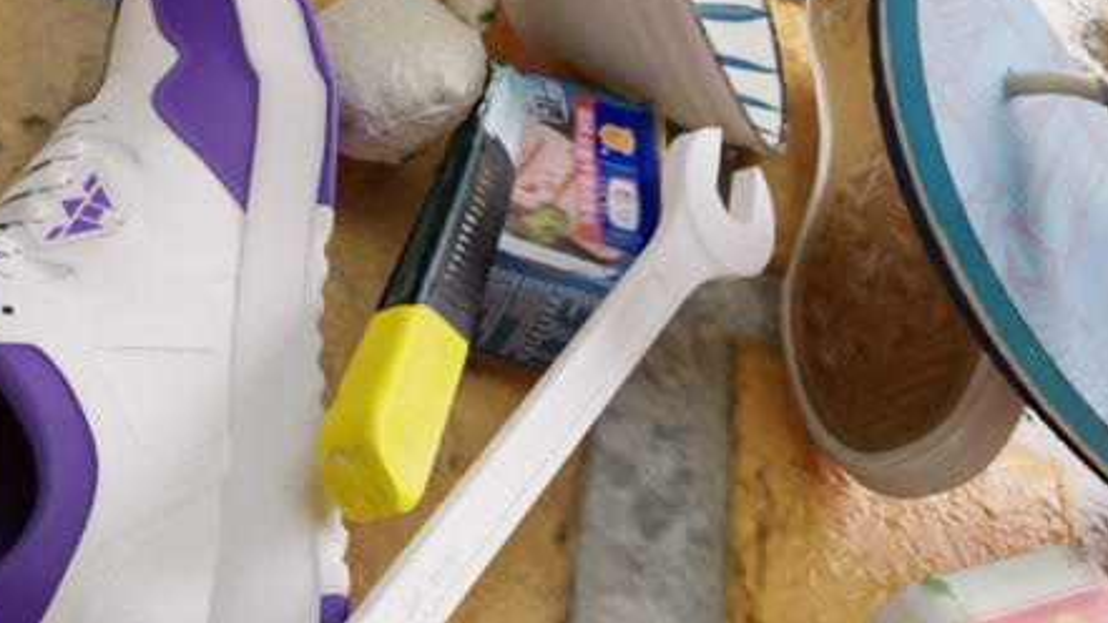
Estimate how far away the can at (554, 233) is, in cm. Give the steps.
Edges: (547, 76), (541, 368)
True size ≈ 8.9 cm
Size in the image = sqrt((547 - 541)^2 + (368 - 76)^2) = 292 px
Focal length ≈ 2310 px
Depth = focal length * true size / size in the image = 2310 * 8.9 / 292 = 70.4 cm
